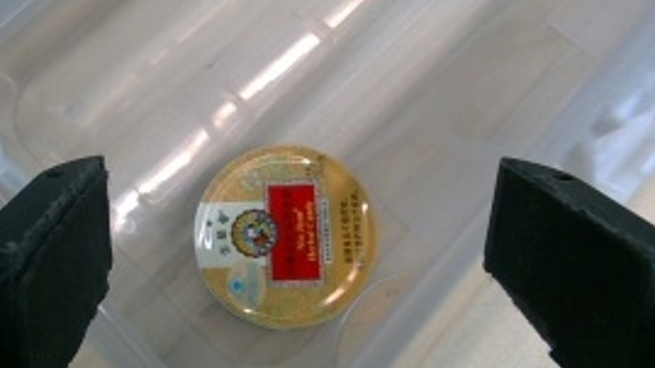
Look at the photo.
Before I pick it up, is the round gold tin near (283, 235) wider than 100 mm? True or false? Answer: False.
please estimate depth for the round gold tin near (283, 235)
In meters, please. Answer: Its depth is about 0.200 m.
